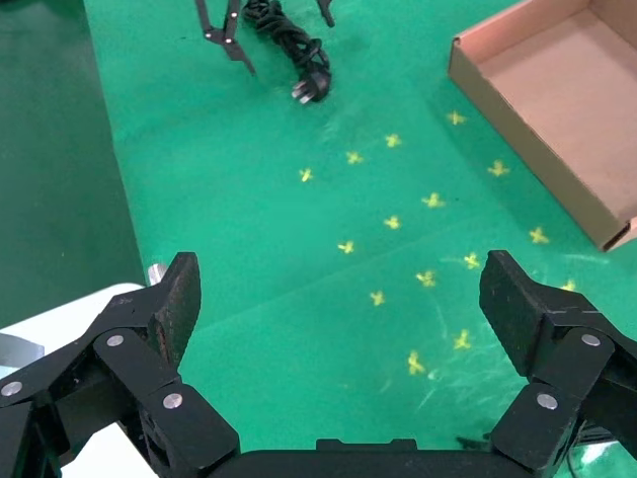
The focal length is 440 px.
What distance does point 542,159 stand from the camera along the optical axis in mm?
404

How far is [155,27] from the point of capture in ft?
1.826

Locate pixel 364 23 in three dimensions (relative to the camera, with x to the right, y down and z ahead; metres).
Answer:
(0.053, -0.253, 0.520)

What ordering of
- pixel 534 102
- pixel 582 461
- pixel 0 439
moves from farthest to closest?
pixel 534 102 > pixel 582 461 > pixel 0 439

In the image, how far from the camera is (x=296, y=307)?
387mm

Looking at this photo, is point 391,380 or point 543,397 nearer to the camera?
point 543,397

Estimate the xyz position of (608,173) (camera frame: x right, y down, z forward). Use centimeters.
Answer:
(26.9, -6.1, 41.0)

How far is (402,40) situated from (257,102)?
0.592 ft

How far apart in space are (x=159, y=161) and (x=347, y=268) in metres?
0.233

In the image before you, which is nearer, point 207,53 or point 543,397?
point 543,397

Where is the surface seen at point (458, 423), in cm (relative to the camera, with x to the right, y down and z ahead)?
(10.7, 14.2, 33.6)

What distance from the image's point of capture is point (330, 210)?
0.424m

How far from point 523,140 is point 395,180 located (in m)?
0.124

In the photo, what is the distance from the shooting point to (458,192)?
16.60 inches

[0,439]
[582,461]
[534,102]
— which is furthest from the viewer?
[534,102]

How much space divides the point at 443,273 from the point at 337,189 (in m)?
0.128

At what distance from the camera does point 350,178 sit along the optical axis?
437 mm

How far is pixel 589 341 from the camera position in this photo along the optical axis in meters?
0.097

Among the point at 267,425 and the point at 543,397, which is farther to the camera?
the point at 267,425

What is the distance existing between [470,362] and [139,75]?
478 mm

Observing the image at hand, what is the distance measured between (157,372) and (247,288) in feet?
1.023

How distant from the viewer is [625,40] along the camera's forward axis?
0.463 meters

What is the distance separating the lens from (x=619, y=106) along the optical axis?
43.6 centimetres
